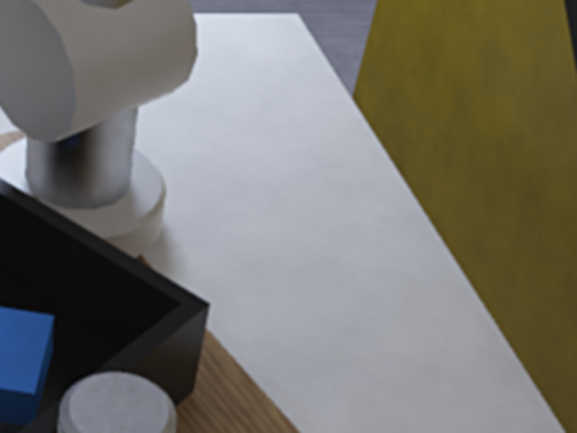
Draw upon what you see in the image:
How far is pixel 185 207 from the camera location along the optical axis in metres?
0.849

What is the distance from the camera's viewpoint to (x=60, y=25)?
0.663 meters

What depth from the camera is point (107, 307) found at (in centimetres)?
69.0

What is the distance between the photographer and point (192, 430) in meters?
0.672

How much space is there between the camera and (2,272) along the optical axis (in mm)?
736

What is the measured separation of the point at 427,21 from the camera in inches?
42.18

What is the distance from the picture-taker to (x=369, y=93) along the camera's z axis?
3.919ft
